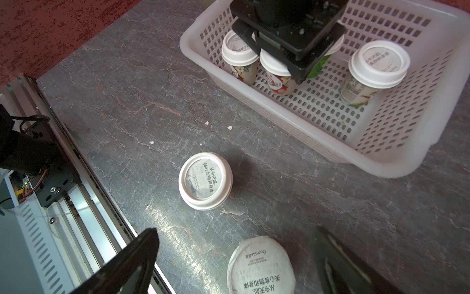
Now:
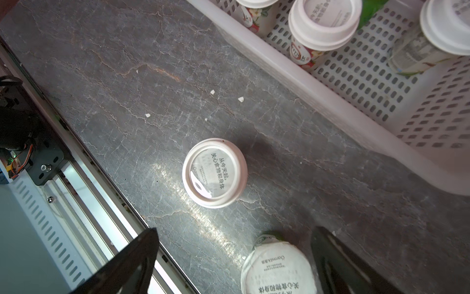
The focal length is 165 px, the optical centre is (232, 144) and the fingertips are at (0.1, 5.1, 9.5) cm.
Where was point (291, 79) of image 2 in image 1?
[268, 109]
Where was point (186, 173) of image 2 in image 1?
[182, 178]
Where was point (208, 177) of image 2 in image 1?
[200, 184]
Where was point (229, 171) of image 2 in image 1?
[218, 178]
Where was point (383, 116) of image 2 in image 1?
[342, 136]
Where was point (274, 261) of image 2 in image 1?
[257, 255]
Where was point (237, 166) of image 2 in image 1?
[223, 172]
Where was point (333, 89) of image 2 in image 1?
[301, 117]
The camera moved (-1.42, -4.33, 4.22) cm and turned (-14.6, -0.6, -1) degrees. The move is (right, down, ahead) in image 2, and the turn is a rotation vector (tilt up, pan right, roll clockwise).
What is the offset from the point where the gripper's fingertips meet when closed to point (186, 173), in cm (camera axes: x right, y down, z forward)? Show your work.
Same point in image 1: (182, 178)
Lens distortion: small
Without the rotation = (182, 178) rotated by (14.6, 0.6, 1) degrees = (185, 135)
Shift in y = 135 - 173 = -38 px
Pixels from centre = 135 - 144 = -9 px
Depth = (focal length × move down - pixels from centre × move ahead) / shift = (165 × (-4.33) - (-9) × 4.22) / (-38) = (-714.45 - (-37.98)) / (-38) = -676.47 / (-38) = 17.8 cm
Right of the camera = (x - centre x) × depth / focal length = (186 - 232) × 17.8 / 165 = -5.0 cm
Down from the camera = (y - centre y) × depth / focal length = (173 - 144) × 17.8 / 165 = 3.1 cm
From the fingertips = (right, down, depth) - fingertips = (-5.0, 3.1, 17.8) - (0.1, 5.1, 9.5) = (-5.1, -2.0, 8.3) cm
If I closed now, would that point be between the fingertips? no
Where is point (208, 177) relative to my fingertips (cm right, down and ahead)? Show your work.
Same point in image 1: (200, 184)
Lens distortion: small
Without the rotation = (200, 184) rotated by (14.6, 0.6, 1) degrees = (202, 141)
Shift in y = 141 - 177 = -36 px
Pixels from centre = 141 - 144 = -3 px
Depth = (focal length × move down - pixels from centre × move ahead) / shift = (165 × (-4.33) - (-3) × 4.22) / (-36) = (-714.45 - (-12.66)) / (-36) = -701.79 / (-36) = 19.5 cm
Right of the camera ≈ -2.8 cm
Down from the camera ≈ 3.7 cm
From the fingertips = (right, down, depth) - fingertips = (-2.8, 3.7, 19.5) - (0.1, 5.1, 9.5) = (-2.9, -1.4, 10.0) cm
If I closed now, would that point be between the fingertips? no
